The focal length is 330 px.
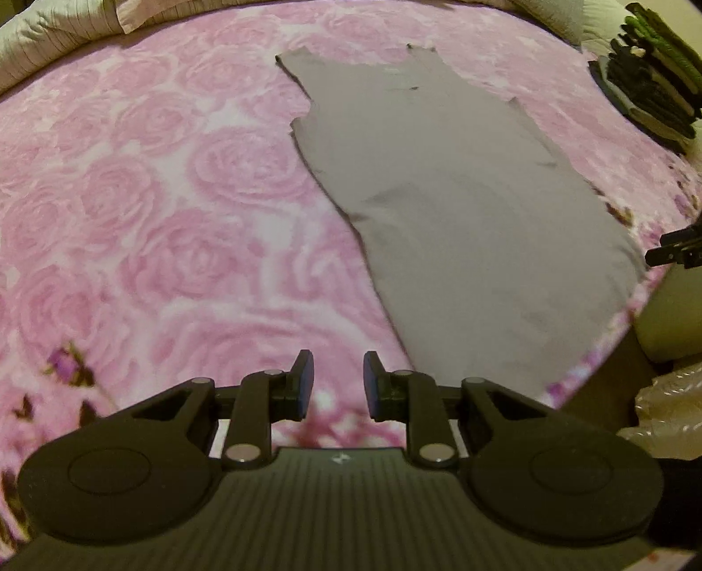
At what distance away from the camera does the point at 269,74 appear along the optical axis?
36.5 centimetres

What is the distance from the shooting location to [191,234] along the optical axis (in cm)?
26.3

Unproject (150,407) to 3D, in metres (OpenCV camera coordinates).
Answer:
(-0.054, 0.033, 0.075)

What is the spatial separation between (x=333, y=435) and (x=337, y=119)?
1.041 ft

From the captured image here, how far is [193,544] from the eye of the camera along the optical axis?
0.036m

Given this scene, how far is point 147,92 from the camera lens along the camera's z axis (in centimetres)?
33.1

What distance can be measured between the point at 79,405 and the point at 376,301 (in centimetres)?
26.6

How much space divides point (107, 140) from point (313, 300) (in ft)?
1.064

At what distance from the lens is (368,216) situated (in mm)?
291

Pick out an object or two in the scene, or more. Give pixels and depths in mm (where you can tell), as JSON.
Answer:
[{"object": "pink rose blanket", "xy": [172, 218], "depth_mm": 266}, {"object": "bunched duvet", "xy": [53, 36]}, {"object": "crinkled plastic bag", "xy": [668, 417]}]

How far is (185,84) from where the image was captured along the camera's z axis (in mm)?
343

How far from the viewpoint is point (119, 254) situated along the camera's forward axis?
246mm

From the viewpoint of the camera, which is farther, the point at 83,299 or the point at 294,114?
the point at 294,114

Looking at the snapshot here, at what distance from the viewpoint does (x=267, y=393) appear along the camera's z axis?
8.8 cm

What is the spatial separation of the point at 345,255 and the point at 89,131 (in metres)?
0.373

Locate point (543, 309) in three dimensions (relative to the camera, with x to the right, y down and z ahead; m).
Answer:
(0.180, 0.022, 0.275)

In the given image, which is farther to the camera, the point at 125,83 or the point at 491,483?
the point at 125,83
